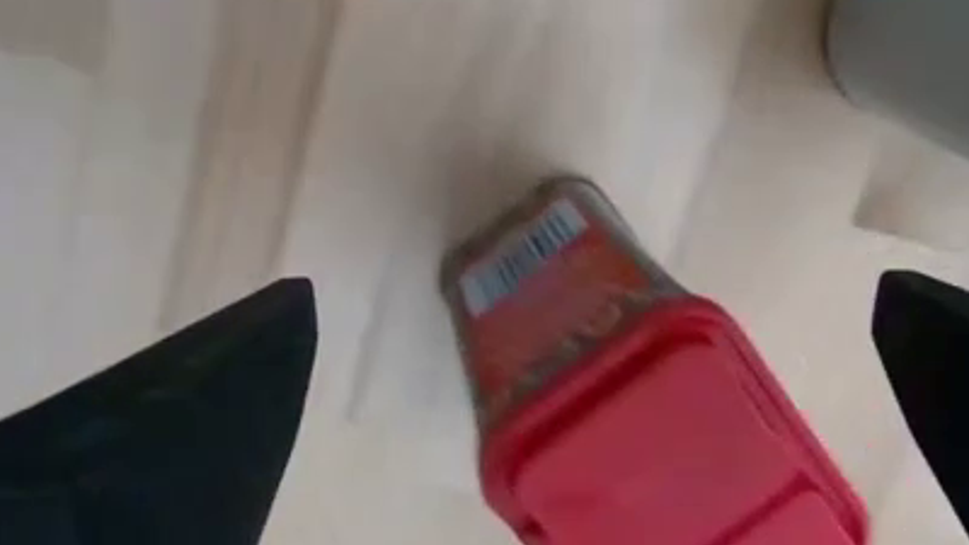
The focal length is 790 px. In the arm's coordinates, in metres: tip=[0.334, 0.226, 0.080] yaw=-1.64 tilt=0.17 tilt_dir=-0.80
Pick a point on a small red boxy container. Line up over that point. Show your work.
Small red boxy container: at (640, 417)
Going straight down, the gripper lands at: (521, 185)
Error right in the picture ~ 0.008 m
Error up in the picture ~ -0.018 m
Picture right, in the arm's axes = (cos(yaw), sin(yaw)) = (cos(-1.64), sin(-1.64)) = (-0.069, -0.998)
Picture up, in the arm's axes = (-sin(yaw), cos(yaw)) = (0.998, -0.069)
Move = error right * picture right + error up * picture up = 0.008 * (-0.069, -0.998) + (-0.018) * (0.998, -0.069) = (-0.019, -0.007) m
Goal = tip + move = (0.334, 0.226) + (-0.019, -0.007) = (0.315, 0.219) m
Length of the move = sqrt((-0.019)**2 + (-0.007)**2) = 0.02025 m
Already lined up (within 0.02 m)? 0.02025 >= 0.02, so no
